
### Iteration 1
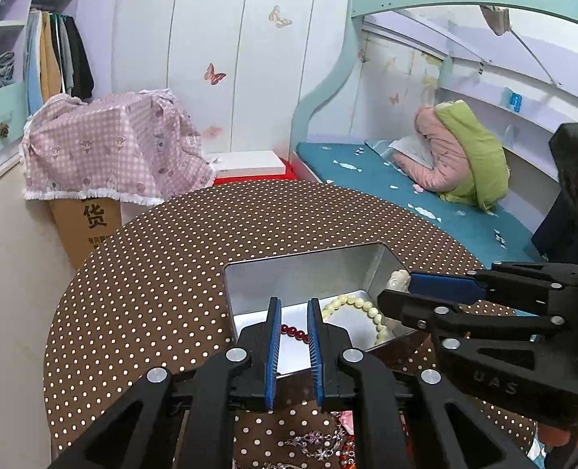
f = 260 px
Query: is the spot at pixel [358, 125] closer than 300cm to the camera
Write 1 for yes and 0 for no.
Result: 1

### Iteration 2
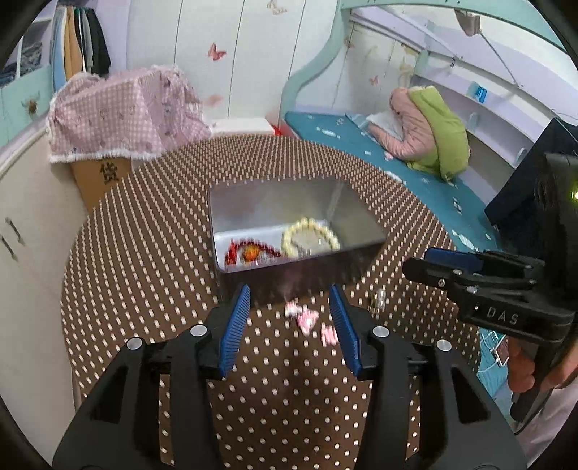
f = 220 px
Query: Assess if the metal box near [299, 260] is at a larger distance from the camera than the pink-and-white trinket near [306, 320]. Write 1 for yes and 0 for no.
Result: 0
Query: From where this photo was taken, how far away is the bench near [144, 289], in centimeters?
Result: 17.9
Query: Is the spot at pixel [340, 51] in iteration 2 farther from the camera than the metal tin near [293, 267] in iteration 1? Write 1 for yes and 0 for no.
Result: 1
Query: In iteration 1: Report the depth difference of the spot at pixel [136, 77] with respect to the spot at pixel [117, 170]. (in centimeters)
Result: 36.3
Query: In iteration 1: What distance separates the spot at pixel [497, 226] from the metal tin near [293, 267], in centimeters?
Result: 141.0
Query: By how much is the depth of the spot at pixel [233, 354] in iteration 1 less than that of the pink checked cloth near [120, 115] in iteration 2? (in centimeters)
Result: 49.6
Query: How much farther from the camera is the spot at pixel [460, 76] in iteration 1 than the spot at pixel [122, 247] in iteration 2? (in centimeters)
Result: 116.1
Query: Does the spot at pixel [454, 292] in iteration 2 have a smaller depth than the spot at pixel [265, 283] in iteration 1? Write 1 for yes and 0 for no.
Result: 1
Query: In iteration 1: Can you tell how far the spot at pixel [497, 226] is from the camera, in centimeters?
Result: 105.2
